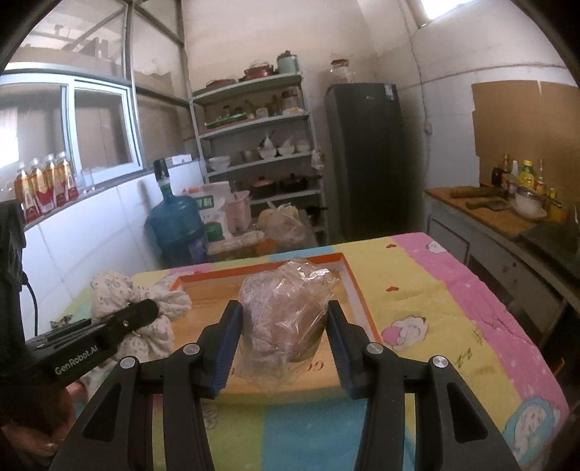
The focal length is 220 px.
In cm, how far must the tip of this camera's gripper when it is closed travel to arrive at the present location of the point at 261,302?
2.8

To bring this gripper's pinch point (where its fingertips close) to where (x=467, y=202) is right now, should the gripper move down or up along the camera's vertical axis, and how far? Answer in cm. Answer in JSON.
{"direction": "up", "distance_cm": 21.3}

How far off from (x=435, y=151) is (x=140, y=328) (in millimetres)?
1945

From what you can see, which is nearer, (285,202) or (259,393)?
(259,393)

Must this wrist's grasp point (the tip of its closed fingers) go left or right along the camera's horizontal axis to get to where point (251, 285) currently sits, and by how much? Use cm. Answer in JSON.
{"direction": "left", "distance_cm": 2.0}

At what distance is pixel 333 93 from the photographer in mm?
1394

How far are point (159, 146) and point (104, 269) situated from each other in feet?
4.015

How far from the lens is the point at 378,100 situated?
1337 millimetres

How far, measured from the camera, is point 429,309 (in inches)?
9.38

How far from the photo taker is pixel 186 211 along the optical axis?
948 mm

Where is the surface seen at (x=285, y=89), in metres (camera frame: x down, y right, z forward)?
(-1.519, 0.005, 1.746)

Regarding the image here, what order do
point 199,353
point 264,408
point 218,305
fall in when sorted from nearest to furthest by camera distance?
point 199,353 → point 264,408 → point 218,305

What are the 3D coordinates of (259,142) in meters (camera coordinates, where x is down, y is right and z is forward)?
(-1.004, -0.243, 1.949)

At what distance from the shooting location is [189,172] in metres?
1.538

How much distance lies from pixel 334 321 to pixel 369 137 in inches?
70.25

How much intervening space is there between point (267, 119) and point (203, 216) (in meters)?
1.003

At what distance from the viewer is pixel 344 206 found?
1942mm

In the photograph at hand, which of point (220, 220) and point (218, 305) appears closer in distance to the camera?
point (218, 305)

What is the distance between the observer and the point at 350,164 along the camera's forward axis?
1.620 meters

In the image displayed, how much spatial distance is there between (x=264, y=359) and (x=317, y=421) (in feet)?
0.404

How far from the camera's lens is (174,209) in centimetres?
92.3

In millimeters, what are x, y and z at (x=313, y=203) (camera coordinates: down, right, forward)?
(-415, 260, 2014)

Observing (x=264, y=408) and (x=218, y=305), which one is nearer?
(x=264, y=408)

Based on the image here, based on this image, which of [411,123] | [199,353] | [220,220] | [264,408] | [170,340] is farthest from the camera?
[411,123]

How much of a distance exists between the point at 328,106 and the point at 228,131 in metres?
0.906

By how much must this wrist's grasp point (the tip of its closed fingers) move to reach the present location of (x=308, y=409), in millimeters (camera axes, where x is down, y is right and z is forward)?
(112, 20, 38)

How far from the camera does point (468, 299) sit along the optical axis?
0.227 metres
